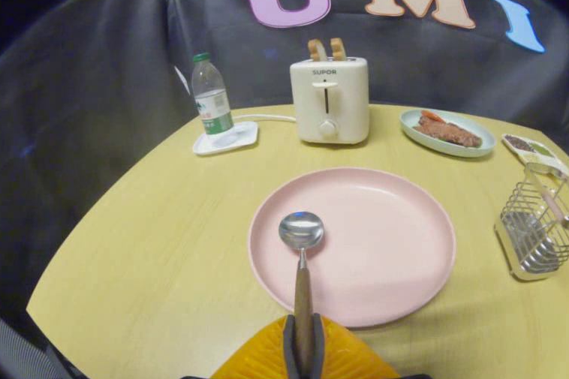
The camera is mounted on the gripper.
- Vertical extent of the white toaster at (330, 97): 16.7 centimeters
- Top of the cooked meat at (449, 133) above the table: 4.9 centimeters
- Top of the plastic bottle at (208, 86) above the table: 22.1 centimeters
